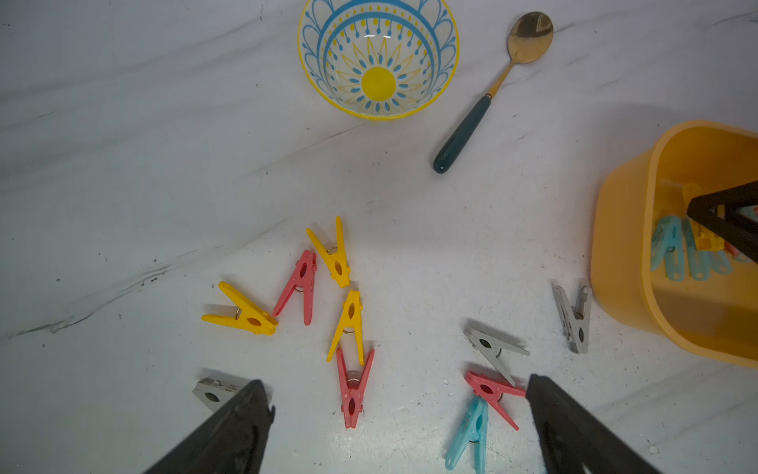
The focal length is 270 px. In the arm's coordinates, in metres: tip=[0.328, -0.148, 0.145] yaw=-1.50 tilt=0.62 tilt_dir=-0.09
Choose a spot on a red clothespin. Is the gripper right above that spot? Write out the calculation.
Red clothespin: pixel (304, 275)
Where the gripper would land: (371, 324)
Error right in the picture ≈ -0.054 m
Error up in the picture ≈ 0.038 m
Picture right, in the arm's axes = (cos(yaw), sin(yaw)) = (cos(-1.50), sin(-1.50)) = (0.071, -0.997)
Picture up, in the arm's axes = (-sin(yaw), cos(yaw)) = (0.997, 0.071)
Move = error right × picture right + error up × picture up = -0.054 × (0.071, -0.997) + 0.038 × (0.997, 0.071) = (0.034, 0.057) m
Goal = tip + move = (0.328, -0.148) + (0.034, 0.057) = (0.362, -0.091) m
Distance to move = √(0.034² + 0.057²) = 0.066 m
Lined up (within 0.02 m)? 0.066 ≥ 0.02, so no
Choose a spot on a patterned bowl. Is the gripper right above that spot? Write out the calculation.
Patterned bowl: pixel (377, 50)
Where the gripper would land: (371, 324)
Error right in the picture ≈ 0.004 m
Error up in the picture ≈ 0.227 m
Picture right, in the arm's axes = (cos(yaw), sin(yaw)) = (cos(-1.50), sin(-1.50)) = (0.071, -0.997)
Picture up, in the arm's axes = (-sin(yaw), cos(yaw)) = (0.997, 0.071)
Move = error right × picture right + error up × picture up = 0.004 × (0.071, -0.997) + 0.227 × (0.997, 0.071) = (0.227, 0.012) m
Goal = tip + move = (0.328, -0.148) + (0.227, 0.012) = (0.555, -0.136) m
Distance to move = √(0.227² + 0.012²) = 0.227 m
Lined up (within 0.02 m)? 0.227 ≥ 0.02, so no
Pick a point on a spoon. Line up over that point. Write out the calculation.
Spoon: pixel (530, 38)
Where the gripper would land: (371, 324)
Error right in the picture ≈ 0.149 m
Error up in the picture ≈ 0.248 m
Picture right, in the arm's axes = (cos(yaw), sin(yaw)) = (cos(-1.50), sin(-1.50)) = (0.071, -0.997)
Picture up, in the arm's axes = (-sin(yaw), cos(yaw)) = (0.997, 0.071)
Move = error right × picture right + error up × picture up = 0.149 × (0.071, -0.997) + 0.248 × (0.997, 0.071) = (0.258, -0.131) m
Goal = tip + move = (0.328, -0.148) + (0.258, -0.131) = (0.586, -0.279) m
Distance to move = √(0.258² + (-0.131)²) = 0.289 m
Lined up to begin with (within 0.02 m)? 0.289 ≥ 0.02, so no
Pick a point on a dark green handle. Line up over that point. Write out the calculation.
Dark green handle: pixel (451, 149)
Where the gripper would land: (371, 324)
Error right in the picture ≈ 0.070 m
Error up in the picture ≈ 0.142 m
Picture right, in the arm's axes = (cos(yaw), sin(yaw)) = (cos(-1.50), sin(-1.50)) = (0.071, -0.997)
Picture up, in the arm's axes = (-sin(yaw), cos(yaw)) = (0.997, 0.071)
Move = error right × picture right + error up × picture up = 0.070 × (0.071, -0.997) + 0.142 × (0.997, 0.071) = (0.147, -0.060) m
Goal = tip + move = (0.328, -0.148) + (0.147, -0.060) = (0.475, -0.208) m
Distance to move = √(0.147² + (-0.060)²) = 0.159 m
Lined up to begin with (within 0.02 m)? 0.159 ≥ 0.02, so no
